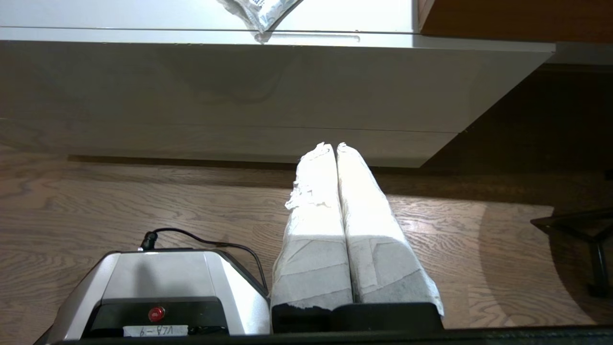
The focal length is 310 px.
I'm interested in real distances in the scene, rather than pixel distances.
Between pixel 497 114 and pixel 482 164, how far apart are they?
0.604ft

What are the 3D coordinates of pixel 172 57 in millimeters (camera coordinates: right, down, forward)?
(-172, -146, 385)

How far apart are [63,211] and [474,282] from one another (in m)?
1.256

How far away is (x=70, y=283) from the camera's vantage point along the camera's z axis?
0.887 metres

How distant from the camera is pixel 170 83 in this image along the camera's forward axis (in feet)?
1.487

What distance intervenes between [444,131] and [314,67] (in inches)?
12.51

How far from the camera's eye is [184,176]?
948 mm

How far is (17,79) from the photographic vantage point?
1.521 feet

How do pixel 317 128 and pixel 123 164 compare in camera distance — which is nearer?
pixel 317 128

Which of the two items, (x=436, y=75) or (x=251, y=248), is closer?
(x=436, y=75)

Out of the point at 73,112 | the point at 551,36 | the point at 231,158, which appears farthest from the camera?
the point at 231,158

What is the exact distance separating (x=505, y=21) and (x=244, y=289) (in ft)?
1.974

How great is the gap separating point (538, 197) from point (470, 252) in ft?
0.924

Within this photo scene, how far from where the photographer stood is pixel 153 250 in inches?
25.70

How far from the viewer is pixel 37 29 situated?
0.361 m

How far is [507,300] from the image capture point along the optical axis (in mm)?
884

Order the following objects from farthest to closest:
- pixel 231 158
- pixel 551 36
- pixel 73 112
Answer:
pixel 231 158
pixel 73 112
pixel 551 36

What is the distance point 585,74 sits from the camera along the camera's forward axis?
3.389ft

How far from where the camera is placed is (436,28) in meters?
0.330

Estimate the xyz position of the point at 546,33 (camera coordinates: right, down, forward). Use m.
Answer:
(0.256, -0.151, 0.327)

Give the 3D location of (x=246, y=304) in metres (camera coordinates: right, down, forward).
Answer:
(-0.125, 0.265, 0.617)

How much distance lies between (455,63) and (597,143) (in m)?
0.968

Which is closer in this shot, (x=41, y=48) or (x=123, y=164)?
(x=41, y=48)
